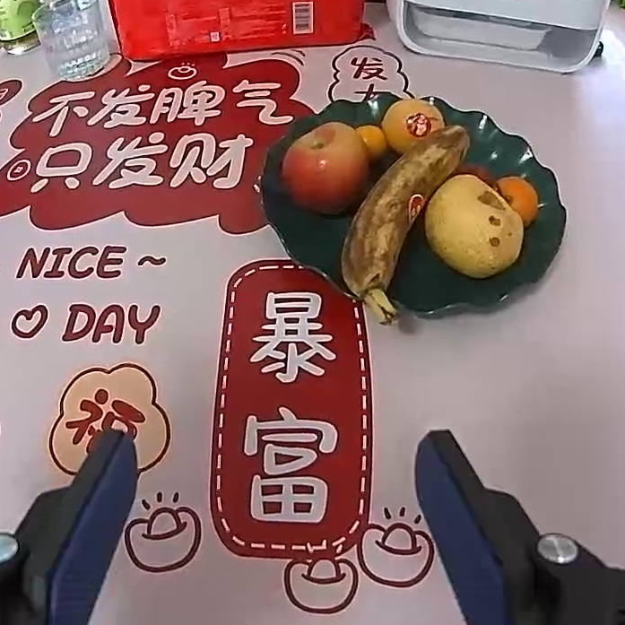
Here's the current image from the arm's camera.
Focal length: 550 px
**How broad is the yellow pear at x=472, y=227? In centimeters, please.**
around 7.0 centimeters

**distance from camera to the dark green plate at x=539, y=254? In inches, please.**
around 14.1 inches

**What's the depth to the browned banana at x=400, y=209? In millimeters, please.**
around 345 millimeters

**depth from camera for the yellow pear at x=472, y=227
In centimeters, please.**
around 33.5 centimeters

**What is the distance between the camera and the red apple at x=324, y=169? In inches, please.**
around 15.0 inches

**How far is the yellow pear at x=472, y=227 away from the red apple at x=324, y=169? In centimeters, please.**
around 11.2 centimeters

